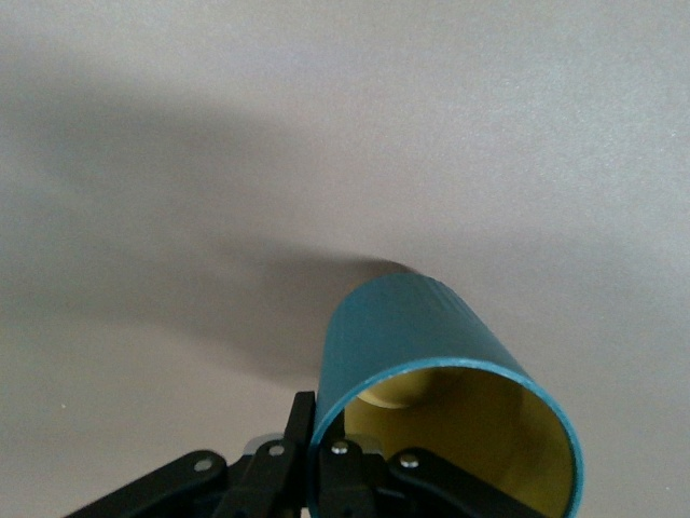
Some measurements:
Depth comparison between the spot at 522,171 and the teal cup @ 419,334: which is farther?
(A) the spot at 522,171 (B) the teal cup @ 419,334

(A)

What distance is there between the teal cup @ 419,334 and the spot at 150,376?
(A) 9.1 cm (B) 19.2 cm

(B)

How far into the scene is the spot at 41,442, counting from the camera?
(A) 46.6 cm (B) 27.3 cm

(B)

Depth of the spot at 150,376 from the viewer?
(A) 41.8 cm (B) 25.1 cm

(B)

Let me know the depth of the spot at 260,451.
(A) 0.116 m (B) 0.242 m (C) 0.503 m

(A)

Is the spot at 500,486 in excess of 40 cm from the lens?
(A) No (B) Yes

(A)

